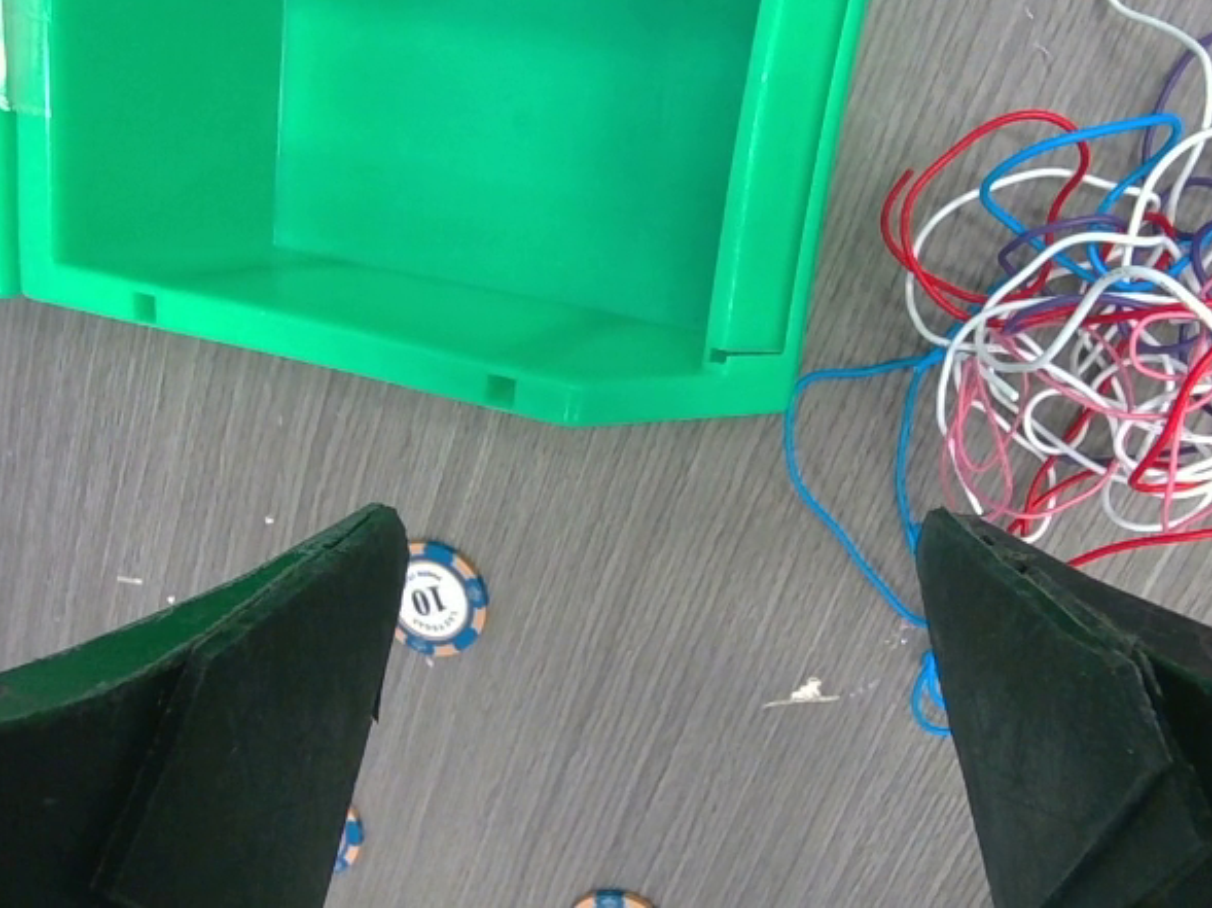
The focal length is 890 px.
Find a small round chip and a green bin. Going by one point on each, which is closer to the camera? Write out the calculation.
Small round chip: pixel (445, 600), depth ≈ 29.1 cm
Green bin: pixel (426, 151), depth ≈ 25.9 cm
Depths: 25.9 < 29.1
Closer to the camera: green bin
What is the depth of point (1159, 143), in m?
0.221
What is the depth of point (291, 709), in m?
0.102
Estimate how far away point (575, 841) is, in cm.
30.4
